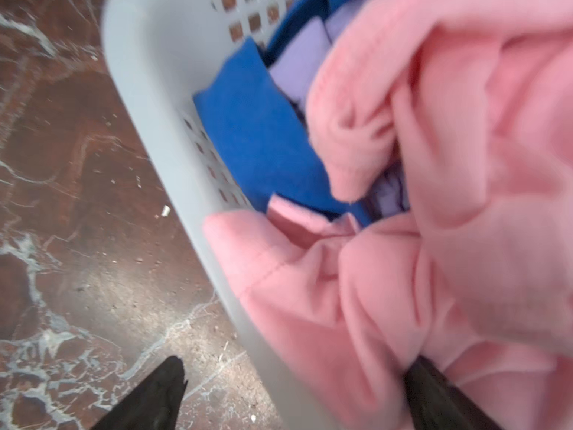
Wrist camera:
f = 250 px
Q1. Would panning the wrist camera slightly left bring the pink cloth located at (510, 93) nearer the image centre?
(1) yes
(2) no
A1. 2

Q2. If this photo were printed as a transparency, would the pink cloth located at (510, 93) appear on the right or left when viewed face-up?
(1) right
(2) left
A2. 1

